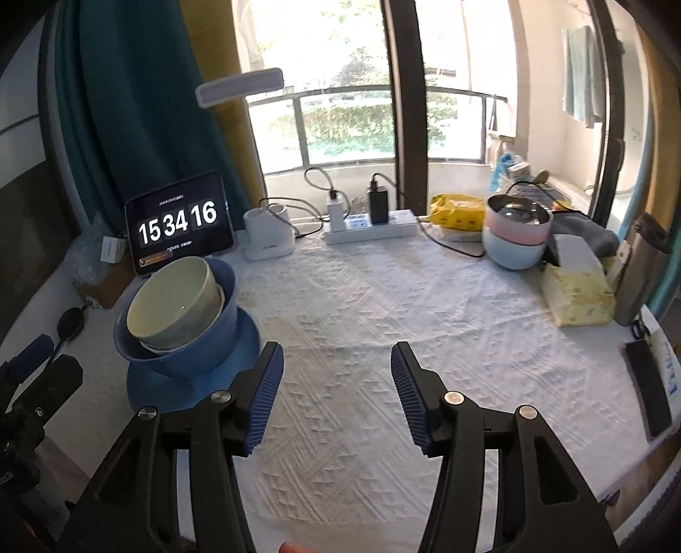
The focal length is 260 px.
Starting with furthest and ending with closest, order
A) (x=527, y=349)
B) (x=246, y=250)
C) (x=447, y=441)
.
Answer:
(x=246, y=250) > (x=527, y=349) > (x=447, y=441)

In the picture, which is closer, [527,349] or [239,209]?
[527,349]

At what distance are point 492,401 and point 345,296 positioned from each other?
25.2cm

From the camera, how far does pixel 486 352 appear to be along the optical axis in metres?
0.28

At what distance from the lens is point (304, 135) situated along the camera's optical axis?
5.876ft

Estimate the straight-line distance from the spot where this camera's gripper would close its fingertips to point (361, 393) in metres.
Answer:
0.17

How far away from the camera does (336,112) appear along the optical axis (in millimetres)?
1685

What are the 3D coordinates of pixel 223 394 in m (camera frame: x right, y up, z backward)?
(-0.038, -0.039, -0.077)

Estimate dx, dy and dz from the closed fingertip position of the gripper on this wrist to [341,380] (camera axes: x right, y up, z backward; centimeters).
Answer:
(0.4, -7.9, -15.0)

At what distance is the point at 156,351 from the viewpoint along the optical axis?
221 mm

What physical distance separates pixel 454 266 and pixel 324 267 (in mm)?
224

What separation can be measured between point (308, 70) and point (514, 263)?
1.88 m

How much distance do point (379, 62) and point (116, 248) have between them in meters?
1.95

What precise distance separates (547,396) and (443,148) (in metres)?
2.20

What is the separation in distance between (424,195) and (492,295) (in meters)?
0.36

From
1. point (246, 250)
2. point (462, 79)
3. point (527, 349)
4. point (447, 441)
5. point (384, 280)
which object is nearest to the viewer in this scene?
point (447, 441)

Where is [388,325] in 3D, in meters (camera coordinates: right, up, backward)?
(0.068, -0.062, -0.337)

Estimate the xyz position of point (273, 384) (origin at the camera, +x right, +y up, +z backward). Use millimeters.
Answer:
(-26, -44, -101)

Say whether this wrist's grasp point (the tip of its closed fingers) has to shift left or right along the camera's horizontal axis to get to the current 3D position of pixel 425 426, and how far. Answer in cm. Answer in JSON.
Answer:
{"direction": "right", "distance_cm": 2.6}

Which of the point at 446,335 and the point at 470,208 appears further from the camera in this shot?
the point at 470,208

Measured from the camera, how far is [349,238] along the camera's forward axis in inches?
20.06

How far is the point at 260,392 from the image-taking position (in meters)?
0.08

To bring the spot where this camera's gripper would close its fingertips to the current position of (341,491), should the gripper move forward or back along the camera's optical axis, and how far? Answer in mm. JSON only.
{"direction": "forward", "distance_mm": 52}

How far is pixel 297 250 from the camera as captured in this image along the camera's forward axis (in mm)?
508

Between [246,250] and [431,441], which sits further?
[246,250]

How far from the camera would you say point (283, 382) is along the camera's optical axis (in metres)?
0.28

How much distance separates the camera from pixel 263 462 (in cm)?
20.6
